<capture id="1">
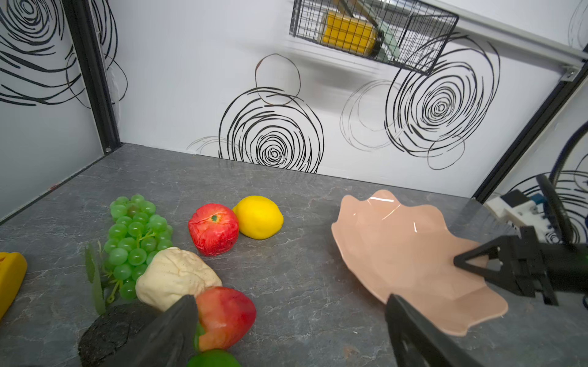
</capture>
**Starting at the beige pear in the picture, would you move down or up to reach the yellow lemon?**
up

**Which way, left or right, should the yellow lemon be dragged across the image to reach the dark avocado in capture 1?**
left

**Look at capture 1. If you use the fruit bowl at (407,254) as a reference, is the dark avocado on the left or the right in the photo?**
left

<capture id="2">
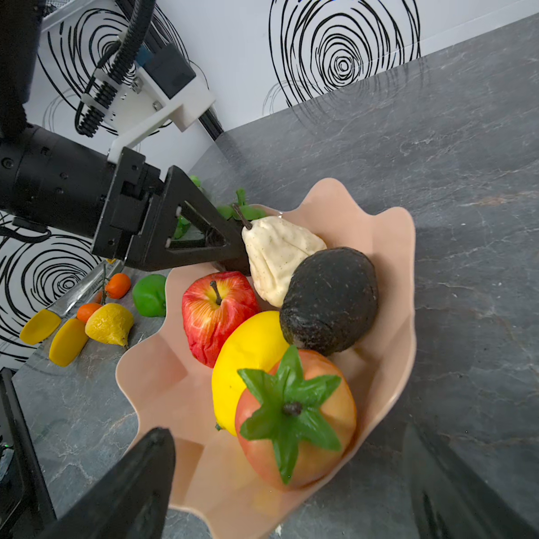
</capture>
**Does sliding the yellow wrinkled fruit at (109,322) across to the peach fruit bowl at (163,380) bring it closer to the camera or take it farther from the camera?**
closer

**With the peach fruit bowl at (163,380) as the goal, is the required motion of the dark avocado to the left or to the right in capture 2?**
left

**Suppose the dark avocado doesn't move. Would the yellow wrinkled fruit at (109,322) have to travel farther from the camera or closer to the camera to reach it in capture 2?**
closer

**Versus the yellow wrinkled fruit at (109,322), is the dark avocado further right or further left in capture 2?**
right

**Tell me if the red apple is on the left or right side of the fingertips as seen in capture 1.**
left

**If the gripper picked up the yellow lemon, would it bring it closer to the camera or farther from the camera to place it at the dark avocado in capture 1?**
closer

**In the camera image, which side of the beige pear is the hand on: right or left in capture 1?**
right

